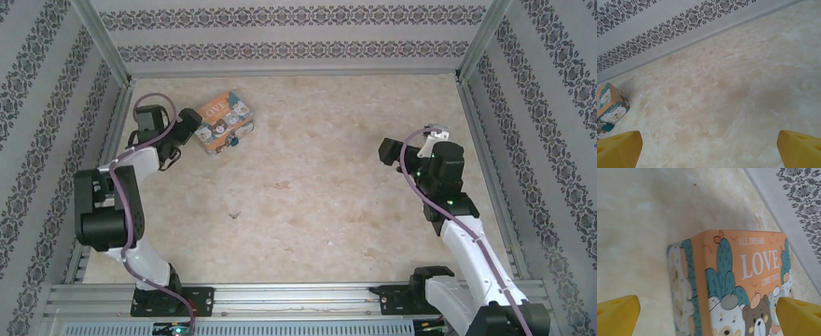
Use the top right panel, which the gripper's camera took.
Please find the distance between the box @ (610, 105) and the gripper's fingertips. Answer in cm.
About 44.7 cm
